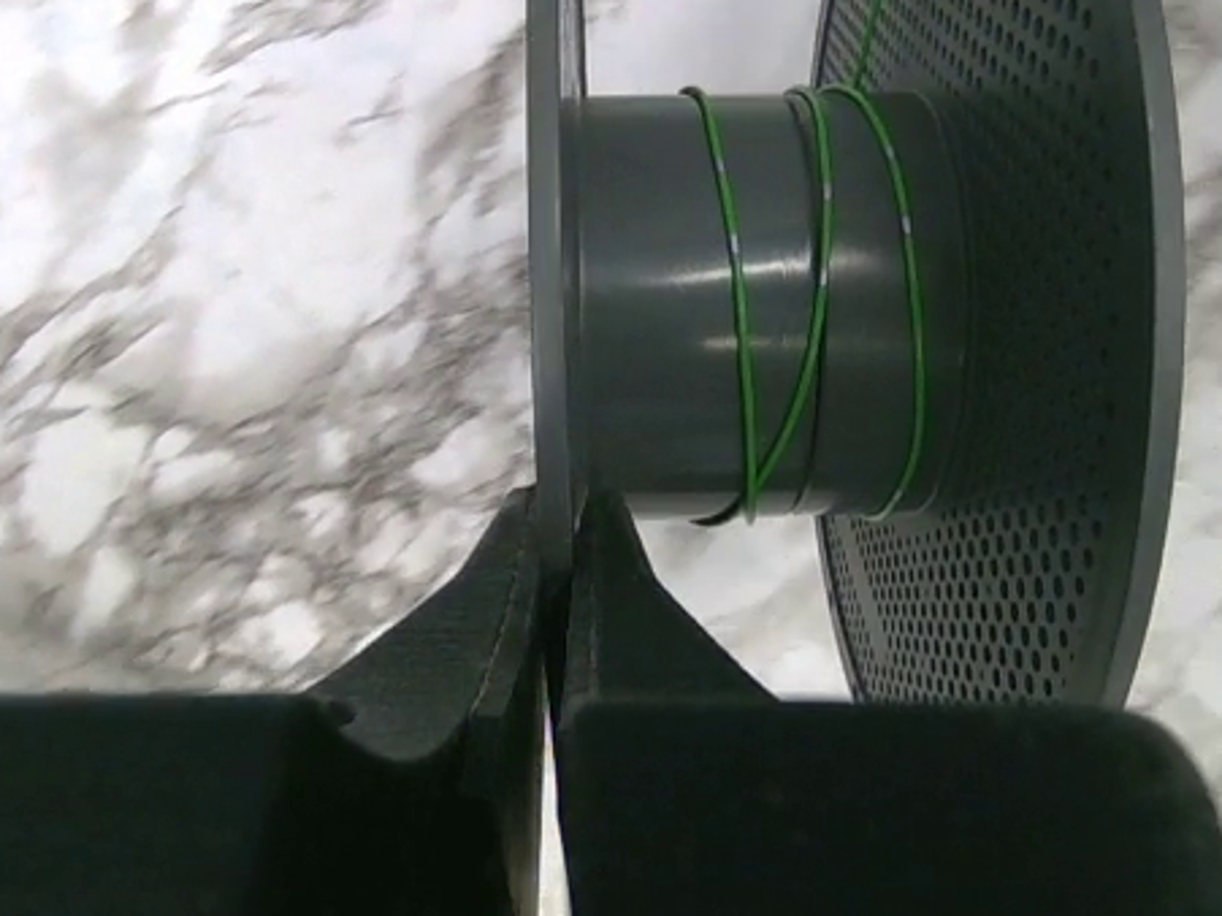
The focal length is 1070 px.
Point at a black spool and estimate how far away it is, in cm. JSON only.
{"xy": [998, 39], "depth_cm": 15.2}
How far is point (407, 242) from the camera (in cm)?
38.5
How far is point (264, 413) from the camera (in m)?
0.39
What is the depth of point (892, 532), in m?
0.19
